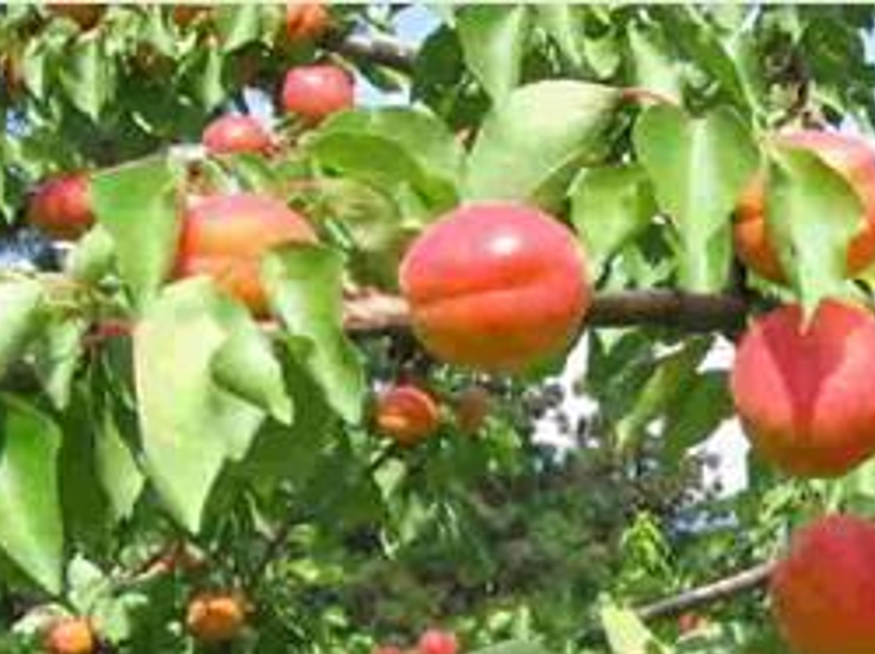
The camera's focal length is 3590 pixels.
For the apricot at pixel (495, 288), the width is 2.0in.
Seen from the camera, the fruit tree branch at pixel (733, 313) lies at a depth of 39.9in.
